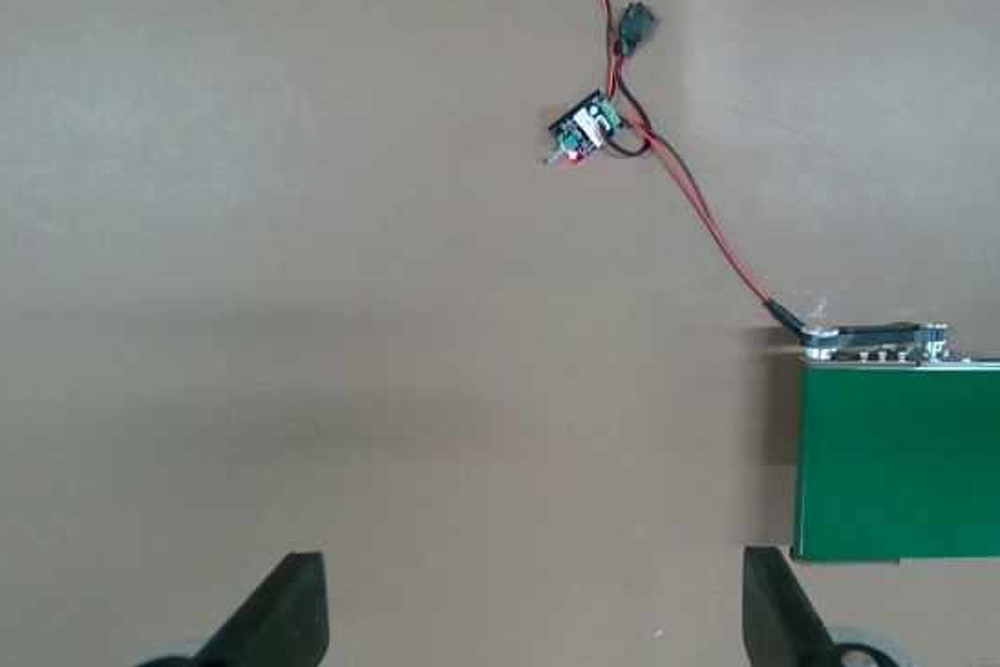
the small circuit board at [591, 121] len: 0.064 meters
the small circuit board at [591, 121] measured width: 0.033 meters
